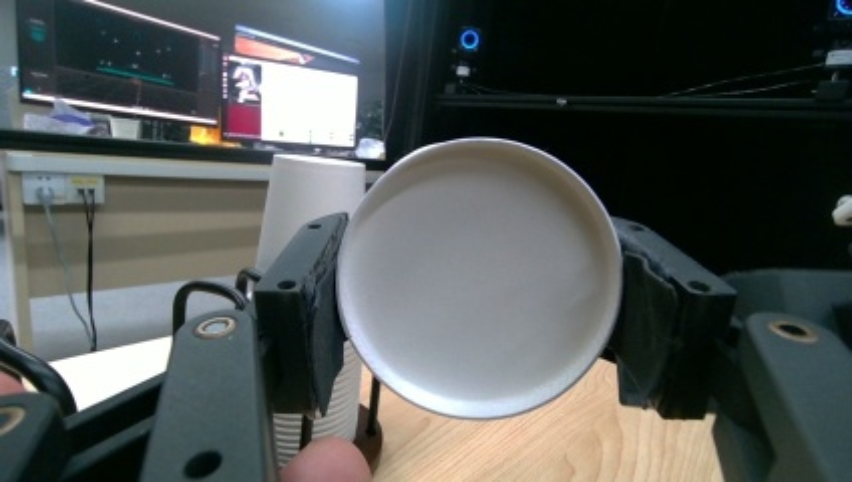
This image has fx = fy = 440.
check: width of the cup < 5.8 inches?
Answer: yep
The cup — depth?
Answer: about 3.7 inches
